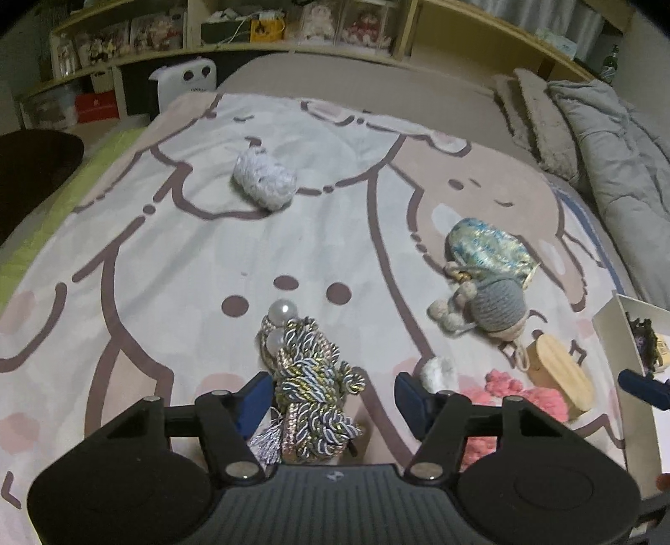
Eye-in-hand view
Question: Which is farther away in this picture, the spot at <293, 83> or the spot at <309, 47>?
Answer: spot at <309, 47>

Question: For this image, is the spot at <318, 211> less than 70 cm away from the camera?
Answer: yes

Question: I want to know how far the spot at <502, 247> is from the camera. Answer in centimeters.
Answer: 28.9

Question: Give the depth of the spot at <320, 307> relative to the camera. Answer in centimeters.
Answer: 23.8

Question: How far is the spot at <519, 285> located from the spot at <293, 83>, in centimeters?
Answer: 61.1

